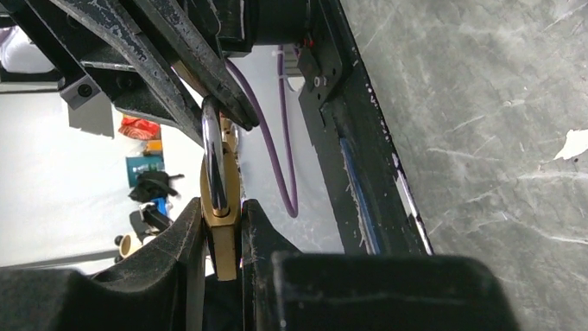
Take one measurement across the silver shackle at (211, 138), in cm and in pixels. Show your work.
Physical span ~ 3.5 cm
Opposite edges: (208, 96), (219, 215)
Span in the image = sqrt((219 - 208)**2 + (215 - 96)**2) = 120 px
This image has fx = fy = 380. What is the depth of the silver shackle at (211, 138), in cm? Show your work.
Depth = focal length * physical span / span in the image = 380 * 3.5 / 120 = 11.1 cm
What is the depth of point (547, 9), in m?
0.164
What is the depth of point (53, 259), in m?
2.656
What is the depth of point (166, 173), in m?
2.682
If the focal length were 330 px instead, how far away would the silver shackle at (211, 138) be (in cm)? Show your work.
Depth = focal length * physical span / span in the image = 330 * 3.5 / 120 = 9.6 cm
